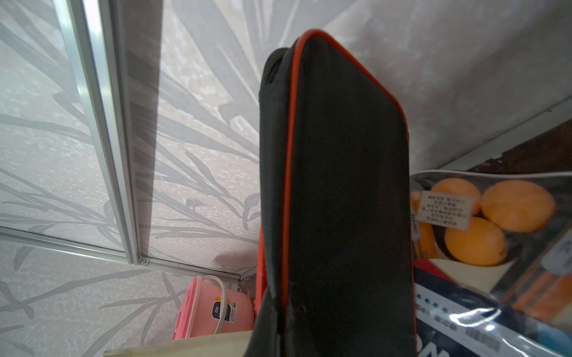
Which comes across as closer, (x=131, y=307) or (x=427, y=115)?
(x=427, y=115)

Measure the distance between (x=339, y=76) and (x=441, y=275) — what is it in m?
0.188

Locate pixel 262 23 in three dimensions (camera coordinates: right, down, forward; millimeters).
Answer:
(-15, -125, 172)

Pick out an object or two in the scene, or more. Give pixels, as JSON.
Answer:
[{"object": "black-red case", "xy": [340, 185]}]

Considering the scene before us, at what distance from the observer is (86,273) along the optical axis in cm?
67.0

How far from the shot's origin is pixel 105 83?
179 mm

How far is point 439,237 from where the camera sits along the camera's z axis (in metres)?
0.193

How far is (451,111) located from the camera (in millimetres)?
218

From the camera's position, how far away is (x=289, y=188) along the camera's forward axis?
0.085 metres

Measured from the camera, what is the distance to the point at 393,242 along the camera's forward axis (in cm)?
15.8

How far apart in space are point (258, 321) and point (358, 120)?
0.385 feet

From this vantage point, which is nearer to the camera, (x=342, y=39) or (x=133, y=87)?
(x=342, y=39)

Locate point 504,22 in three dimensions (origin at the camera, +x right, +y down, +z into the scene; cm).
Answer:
(17.7, -11.5, 15.8)

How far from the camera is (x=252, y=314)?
0.592m

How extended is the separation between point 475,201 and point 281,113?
0.204 meters

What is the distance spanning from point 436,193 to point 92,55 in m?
0.334

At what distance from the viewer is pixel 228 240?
1.882 ft
